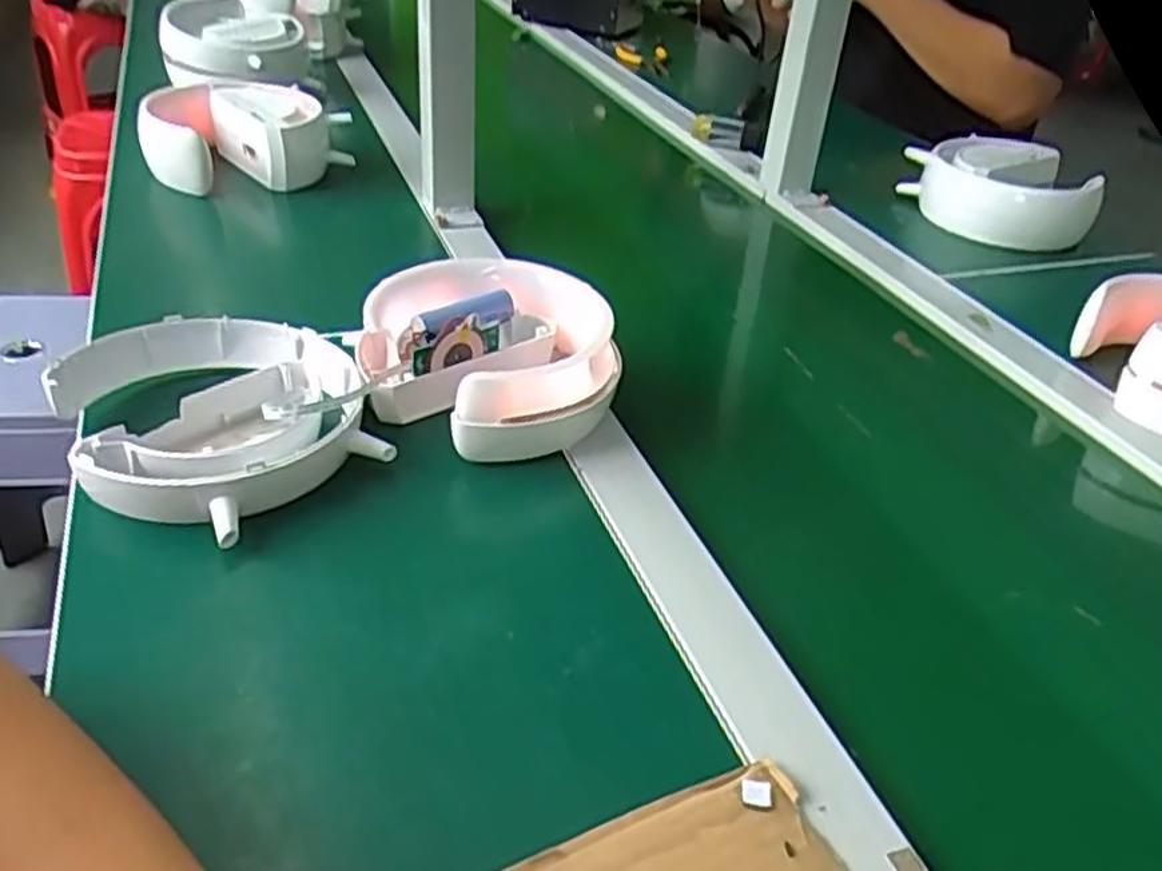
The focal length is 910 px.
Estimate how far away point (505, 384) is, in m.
0.499
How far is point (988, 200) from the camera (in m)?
0.892
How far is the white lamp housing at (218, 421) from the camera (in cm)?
47.6
